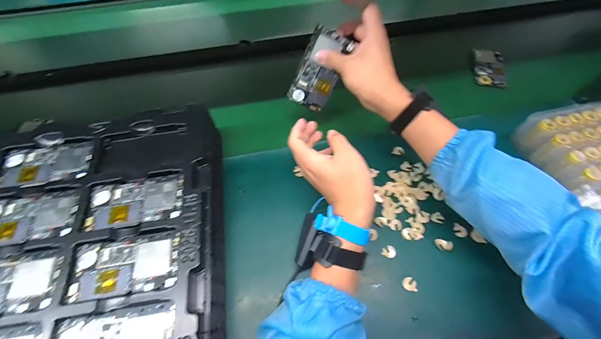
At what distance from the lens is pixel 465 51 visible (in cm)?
64.2

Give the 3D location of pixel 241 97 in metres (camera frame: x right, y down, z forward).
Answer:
(-0.151, -0.183, 0.672)

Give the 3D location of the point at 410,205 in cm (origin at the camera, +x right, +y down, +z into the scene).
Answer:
(17.8, 5.9, 42.8)

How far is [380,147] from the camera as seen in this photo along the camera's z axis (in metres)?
0.50

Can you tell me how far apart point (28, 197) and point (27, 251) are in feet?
0.27

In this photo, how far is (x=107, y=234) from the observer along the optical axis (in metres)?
0.34

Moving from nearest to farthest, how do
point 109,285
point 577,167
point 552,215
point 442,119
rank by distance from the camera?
1. point 552,215
2. point 109,285
3. point 442,119
4. point 577,167

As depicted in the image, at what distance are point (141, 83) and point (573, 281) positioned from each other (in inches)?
31.48

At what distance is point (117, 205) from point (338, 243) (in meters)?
0.30

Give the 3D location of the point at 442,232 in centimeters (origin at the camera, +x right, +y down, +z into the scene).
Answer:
(21.9, 9.7, 40.7)

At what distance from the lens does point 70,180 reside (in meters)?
0.38

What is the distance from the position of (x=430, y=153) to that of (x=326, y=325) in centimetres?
25.7

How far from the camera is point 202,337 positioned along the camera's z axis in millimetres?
287

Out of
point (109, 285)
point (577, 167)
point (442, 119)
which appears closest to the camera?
point (109, 285)

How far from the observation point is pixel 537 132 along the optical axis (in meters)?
0.43

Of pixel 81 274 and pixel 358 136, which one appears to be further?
pixel 358 136

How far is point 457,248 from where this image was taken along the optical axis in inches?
15.56

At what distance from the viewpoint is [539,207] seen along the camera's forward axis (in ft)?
0.93

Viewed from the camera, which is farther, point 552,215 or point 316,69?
point 316,69

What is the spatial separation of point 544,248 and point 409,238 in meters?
0.15

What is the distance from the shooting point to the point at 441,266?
0.38 metres

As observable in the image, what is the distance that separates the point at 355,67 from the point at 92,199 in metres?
0.41

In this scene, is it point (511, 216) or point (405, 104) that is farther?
point (405, 104)
